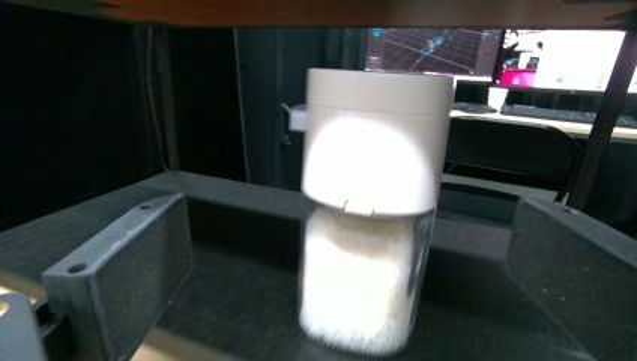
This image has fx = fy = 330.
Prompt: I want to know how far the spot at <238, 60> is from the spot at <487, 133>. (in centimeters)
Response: ~104.7 centimeters

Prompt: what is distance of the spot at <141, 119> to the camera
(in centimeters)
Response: ~124.7 centimeters

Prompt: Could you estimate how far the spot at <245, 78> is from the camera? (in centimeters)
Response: ~148.2 centimeters

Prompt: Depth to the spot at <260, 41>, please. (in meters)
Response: ~1.505 meters

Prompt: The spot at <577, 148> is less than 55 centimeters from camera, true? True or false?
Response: False

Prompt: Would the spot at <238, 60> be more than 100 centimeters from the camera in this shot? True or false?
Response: True

